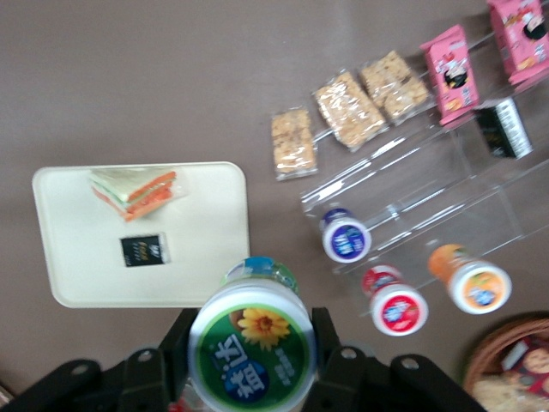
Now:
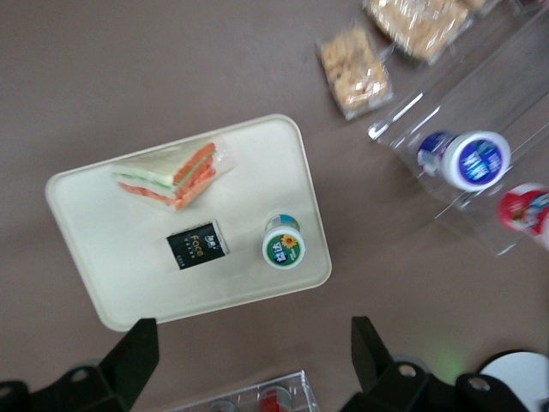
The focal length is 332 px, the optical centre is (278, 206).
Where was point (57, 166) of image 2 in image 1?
[46, 161]
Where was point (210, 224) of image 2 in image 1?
[158, 236]
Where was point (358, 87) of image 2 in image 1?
[290, 157]
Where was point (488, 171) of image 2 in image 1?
[353, 250]
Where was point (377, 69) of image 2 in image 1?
[308, 147]
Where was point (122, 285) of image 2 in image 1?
[77, 268]
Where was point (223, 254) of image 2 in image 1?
[163, 262]
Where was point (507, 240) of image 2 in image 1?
hidden
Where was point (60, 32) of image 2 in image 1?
[74, 60]
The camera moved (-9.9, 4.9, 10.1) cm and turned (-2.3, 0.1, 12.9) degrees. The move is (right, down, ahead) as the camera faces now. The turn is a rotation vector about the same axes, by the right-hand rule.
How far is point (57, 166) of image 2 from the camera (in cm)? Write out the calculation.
Same point in image 1: (46, 161)
Lens distortion: small
With the camera's turn undone = (46, 161) rotated by (2.3, -0.1, -12.9) degrees = (39, 201)
Disparity in y = 201 - 166 = 35 px
Pixels from centre = 201 - 206 = -5 px
Depth = (focal length * move down - pixels from centre * move ahead) / disparity = (332 * 4.9 - (-5) * 10.1) / 35 = (1626.8 - (-50.5)) / 35 = 1677.3 / 35 = 47.9 cm
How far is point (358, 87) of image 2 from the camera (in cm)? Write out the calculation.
Same point in image 1: (290, 157)
Lens distortion: small
With the camera's turn undone = (290, 157) rotated by (2.3, -0.1, -12.9) degrees = (277, 142)
Disparity in x = 277 - 358 = -81 px
Pixels from centre = 277 - 278 = -1 px
Depth = (focal length * move right - pixels from centre * move ahead) / disparity = (332 * (-9.9) - (-1) * 10.1) / (-81) = (-3286.8 - (-10.1)) / (-81) = -3276.7 / (-81) = 40.5 cm
